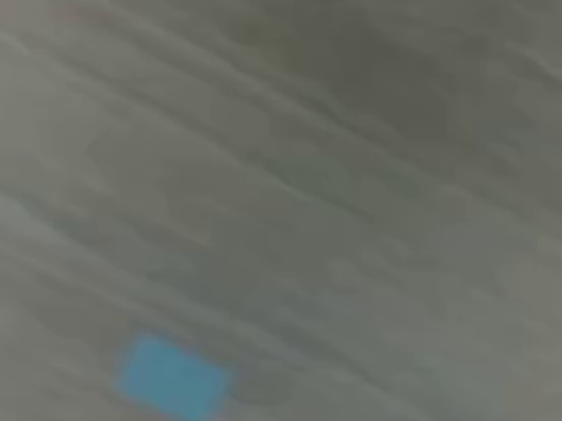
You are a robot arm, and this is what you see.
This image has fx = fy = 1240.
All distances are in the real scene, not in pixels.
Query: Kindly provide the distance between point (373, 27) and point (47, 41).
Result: approximately 82 millimeters
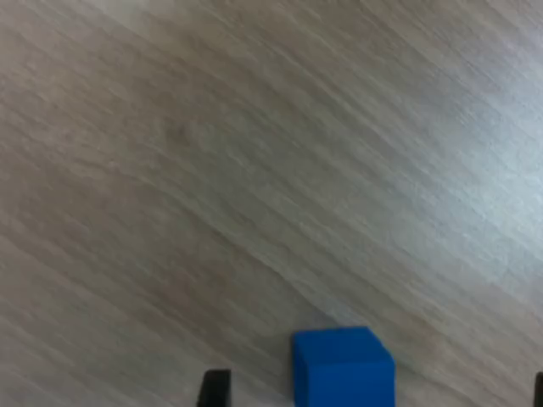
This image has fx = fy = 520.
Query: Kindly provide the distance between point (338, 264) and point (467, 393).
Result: approximately 66 millimeters
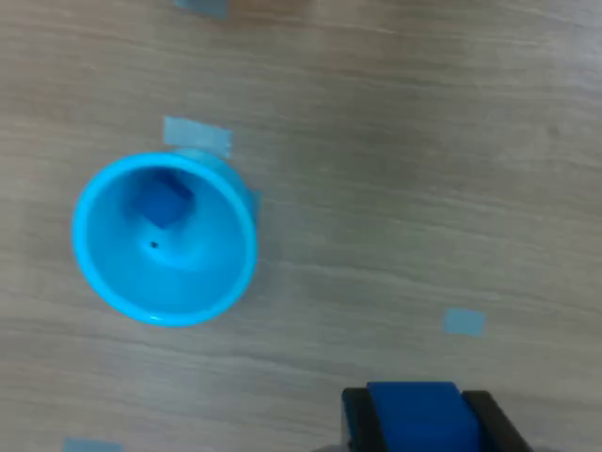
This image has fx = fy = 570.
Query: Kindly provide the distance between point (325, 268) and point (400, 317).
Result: approximately 64 millimeters
